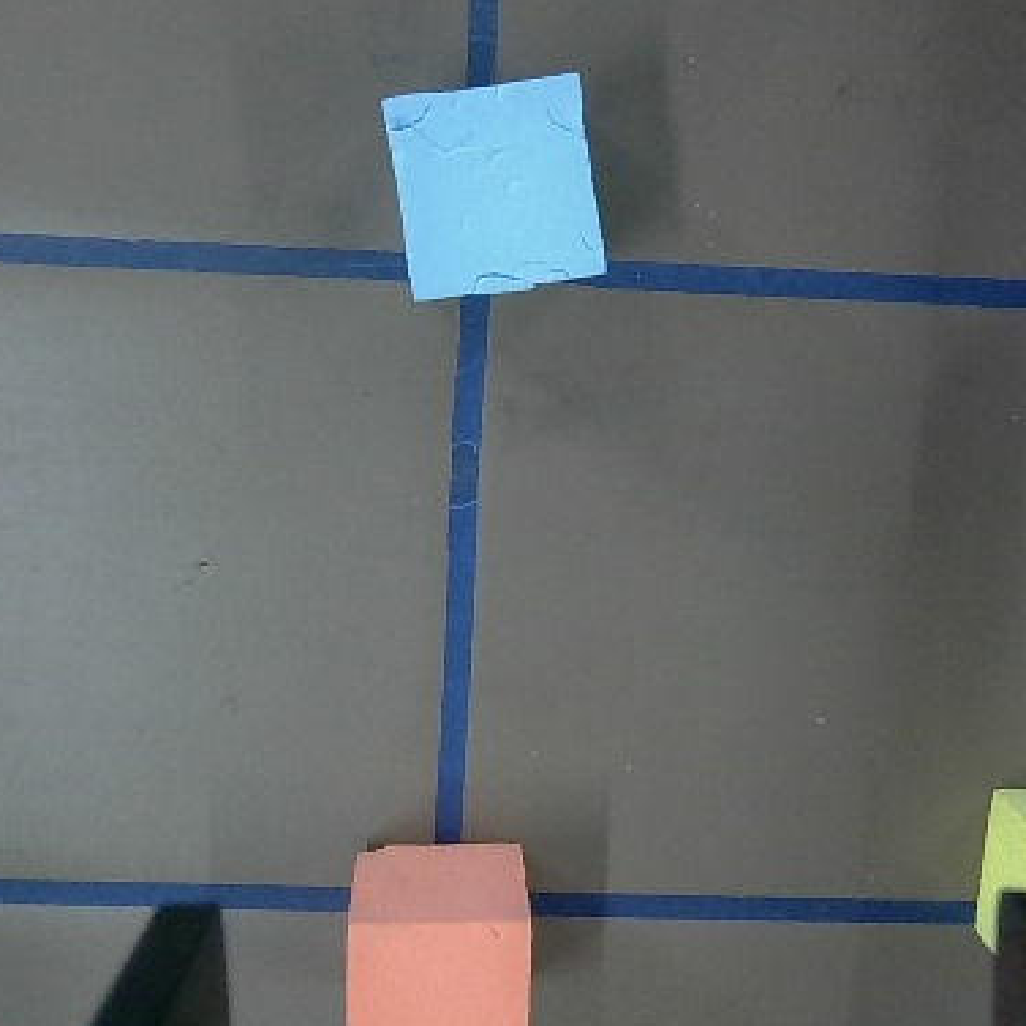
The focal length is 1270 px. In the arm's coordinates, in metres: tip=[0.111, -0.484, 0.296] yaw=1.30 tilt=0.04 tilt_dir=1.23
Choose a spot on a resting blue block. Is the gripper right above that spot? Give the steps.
Resting blue block: pixel (493, 180)
Spot straight below the gripper: (508, 535)
Gap right in the image ≈ -0.004 m
Gap up in the image ≈ 0.117 m
Image right, in the arm's axes = (cos(yaw), sin(yaw)) = (cos(1.30), sin(1.30)) = (0.267, 0.964)
Image up, in the arm's axes = (-sin(yaw), cos(yaw)) = (-0.964, 0.267)
Move = gap right * image right + gap up * image up = -0.004 * (0.267, 0.964) + 0.117 * (-0.964, 0.267) = (-0.114, 0.027) m
Target = tip + move = (0.111, -0.484) + (-0.114, 0.027) = (-0.003, -0.457) m
Length of the move = sqrt((-0.114)^2 + 0.027^2) = 0.117 m
Lined up (within 0.02 m)? 0.117 >= 0.02, so no
